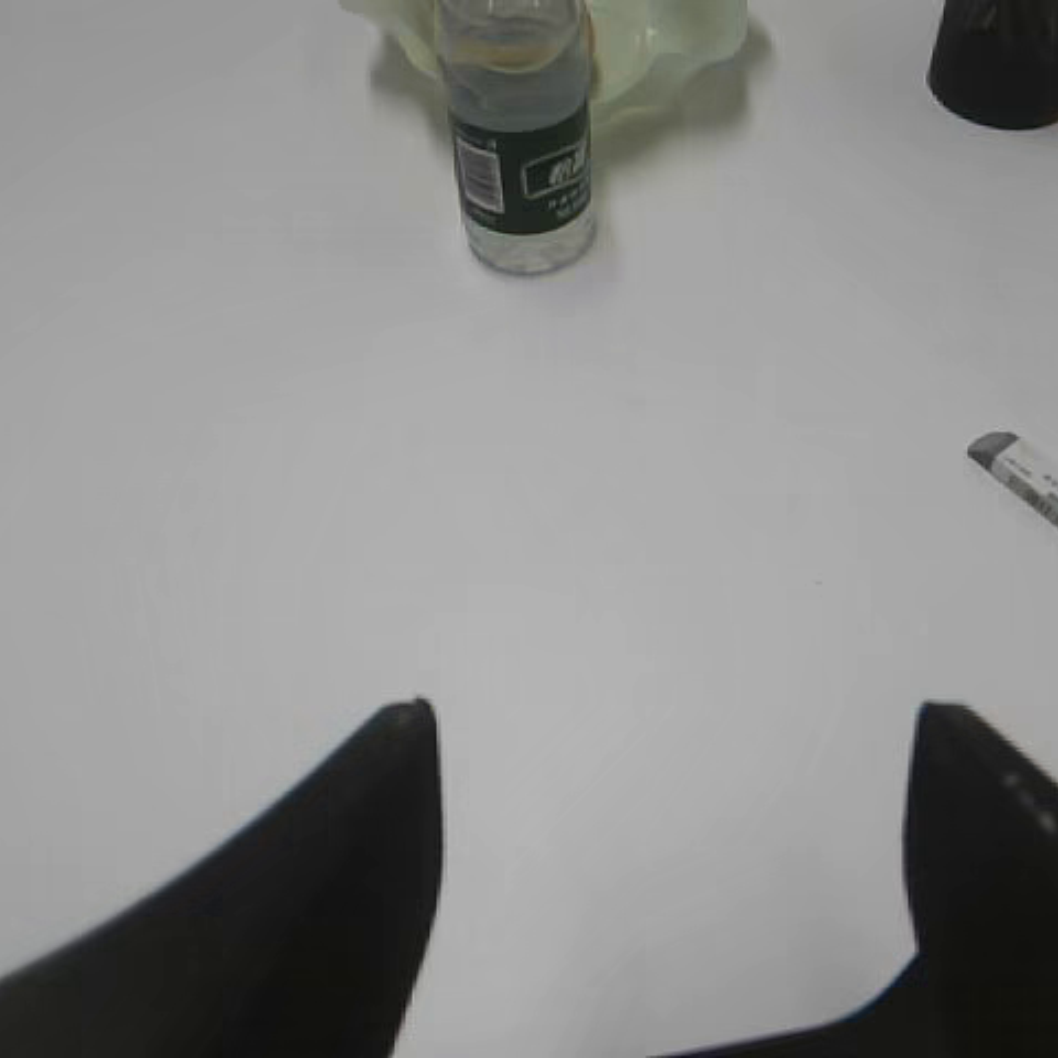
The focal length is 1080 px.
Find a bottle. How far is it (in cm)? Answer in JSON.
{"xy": [516, 56], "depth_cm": 40.6}
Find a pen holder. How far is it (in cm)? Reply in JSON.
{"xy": [1010, 60], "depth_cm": 52.5}
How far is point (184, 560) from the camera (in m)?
0.399
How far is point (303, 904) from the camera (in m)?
0.081
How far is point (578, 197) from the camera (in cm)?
46.5
